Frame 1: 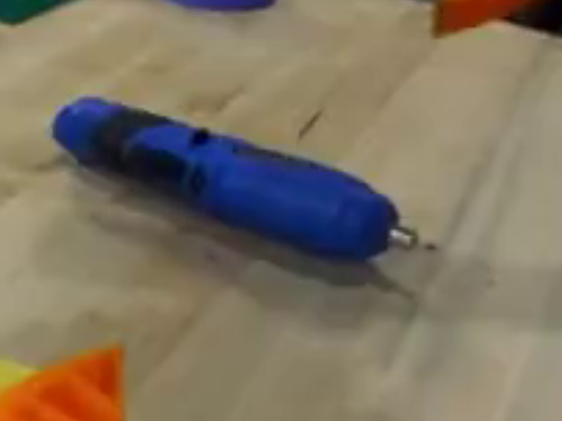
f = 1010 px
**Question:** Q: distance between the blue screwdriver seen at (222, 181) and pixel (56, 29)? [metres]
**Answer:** 0.310 m

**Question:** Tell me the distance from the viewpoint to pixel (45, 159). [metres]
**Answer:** 0.605 m

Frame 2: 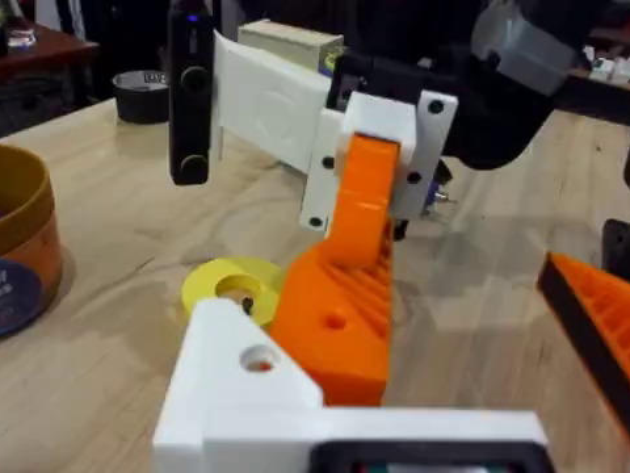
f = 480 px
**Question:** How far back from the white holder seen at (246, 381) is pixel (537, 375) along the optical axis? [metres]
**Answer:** 0.237 m

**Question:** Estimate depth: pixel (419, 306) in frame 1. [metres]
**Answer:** 0.535 m

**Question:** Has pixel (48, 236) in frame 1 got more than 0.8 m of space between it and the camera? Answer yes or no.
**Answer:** No

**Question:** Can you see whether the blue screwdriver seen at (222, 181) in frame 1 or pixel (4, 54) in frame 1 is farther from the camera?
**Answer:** Pixel (4, 54) in frame 1

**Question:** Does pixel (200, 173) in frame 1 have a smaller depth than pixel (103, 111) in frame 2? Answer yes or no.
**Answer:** Yes

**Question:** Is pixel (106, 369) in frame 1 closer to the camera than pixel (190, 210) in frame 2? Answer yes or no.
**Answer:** Yes

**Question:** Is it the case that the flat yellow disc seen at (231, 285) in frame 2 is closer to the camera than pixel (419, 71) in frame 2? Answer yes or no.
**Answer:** No

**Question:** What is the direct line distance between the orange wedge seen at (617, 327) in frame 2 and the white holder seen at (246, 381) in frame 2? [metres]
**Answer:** 0.141 m

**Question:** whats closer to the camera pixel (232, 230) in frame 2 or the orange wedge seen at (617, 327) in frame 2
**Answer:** The orange wedge seen at (617, 327) in frame 2

